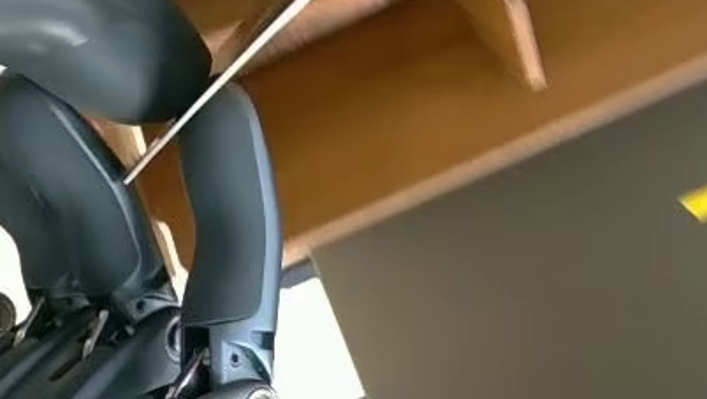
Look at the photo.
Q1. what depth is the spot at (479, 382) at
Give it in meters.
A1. 0.285m

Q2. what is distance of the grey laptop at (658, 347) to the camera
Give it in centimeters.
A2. 27.7cm

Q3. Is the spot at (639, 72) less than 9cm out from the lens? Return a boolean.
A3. False

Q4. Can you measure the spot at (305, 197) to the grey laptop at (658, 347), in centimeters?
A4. 15.1cm

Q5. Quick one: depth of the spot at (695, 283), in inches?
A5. 11.6in

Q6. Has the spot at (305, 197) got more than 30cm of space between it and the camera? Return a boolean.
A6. False

